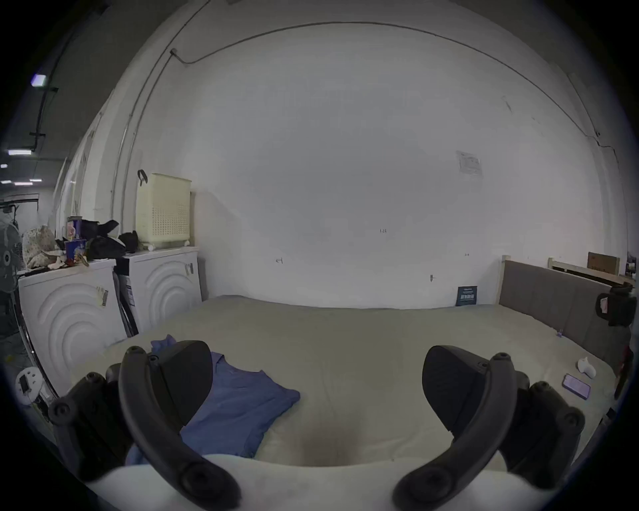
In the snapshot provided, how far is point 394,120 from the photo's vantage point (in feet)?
3.20

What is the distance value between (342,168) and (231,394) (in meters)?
1.20

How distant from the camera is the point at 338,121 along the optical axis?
1033mm

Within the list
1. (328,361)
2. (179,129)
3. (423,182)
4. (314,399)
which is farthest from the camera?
(179,129)

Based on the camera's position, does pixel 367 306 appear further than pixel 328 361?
Yes

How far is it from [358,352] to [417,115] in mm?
1449

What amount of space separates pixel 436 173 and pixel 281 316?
1263 mm

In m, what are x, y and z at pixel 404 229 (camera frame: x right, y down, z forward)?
(0.508, -0.164, 1.054)

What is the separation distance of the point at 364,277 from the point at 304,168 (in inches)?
30.52

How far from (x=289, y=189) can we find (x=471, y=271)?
132.2 centimetres

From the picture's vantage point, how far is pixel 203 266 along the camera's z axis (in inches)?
51.03

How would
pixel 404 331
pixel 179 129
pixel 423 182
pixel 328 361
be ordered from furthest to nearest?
pixel 179 129, pixel 423 182, pixel 404 331, pixel 328 361

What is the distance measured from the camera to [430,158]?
0.97 metres

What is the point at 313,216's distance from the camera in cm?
112.6

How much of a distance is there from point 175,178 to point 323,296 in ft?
4.25

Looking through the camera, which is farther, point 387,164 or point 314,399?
point 387,164

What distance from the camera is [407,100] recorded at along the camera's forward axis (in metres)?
0.93

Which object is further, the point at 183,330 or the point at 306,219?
the point at 306,219

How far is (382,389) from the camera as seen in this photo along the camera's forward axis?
428mm

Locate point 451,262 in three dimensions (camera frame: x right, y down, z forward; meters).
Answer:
(0.841, 0.040, 1.027)

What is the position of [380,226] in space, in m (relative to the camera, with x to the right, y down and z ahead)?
(0.360, -0.178, 1.075)

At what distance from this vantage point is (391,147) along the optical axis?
1005mm

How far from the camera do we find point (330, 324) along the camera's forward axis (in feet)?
2.85
